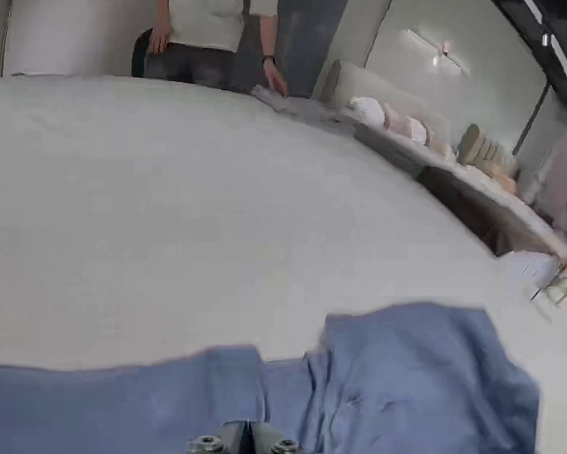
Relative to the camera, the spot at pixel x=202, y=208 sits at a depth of 12 inches.
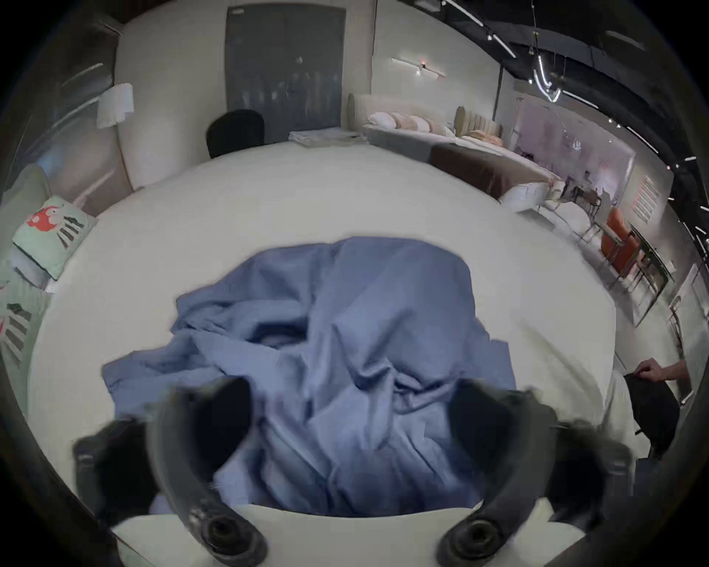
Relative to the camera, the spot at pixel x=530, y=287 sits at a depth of 10 inches.
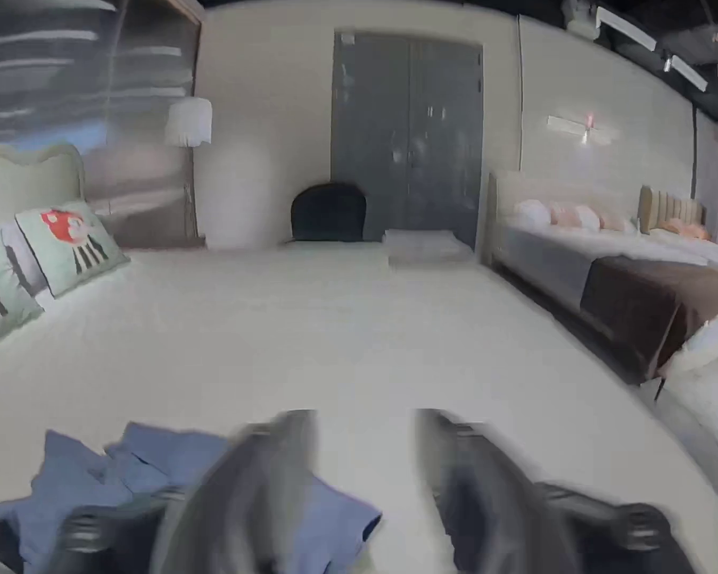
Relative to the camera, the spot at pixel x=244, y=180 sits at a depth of 100 inches.
